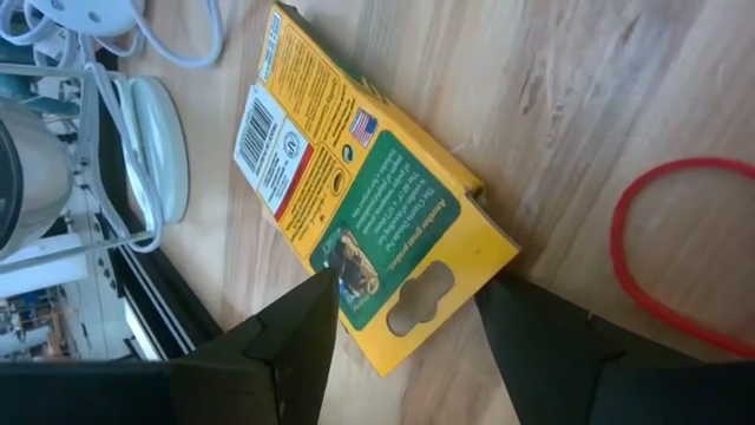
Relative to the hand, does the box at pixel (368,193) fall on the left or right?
Left
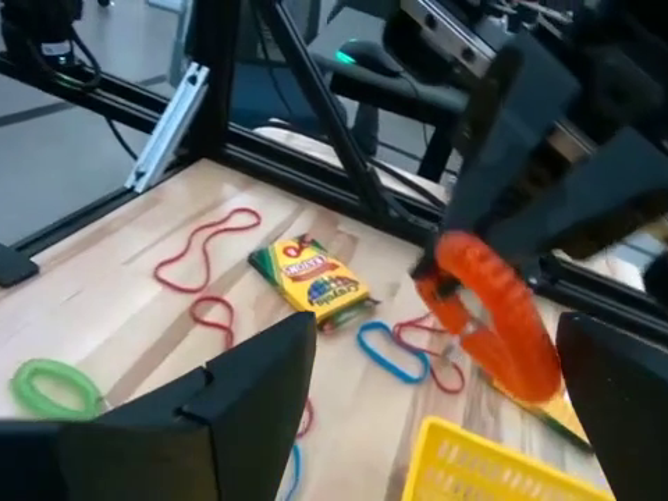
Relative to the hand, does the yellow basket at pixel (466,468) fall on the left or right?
Right
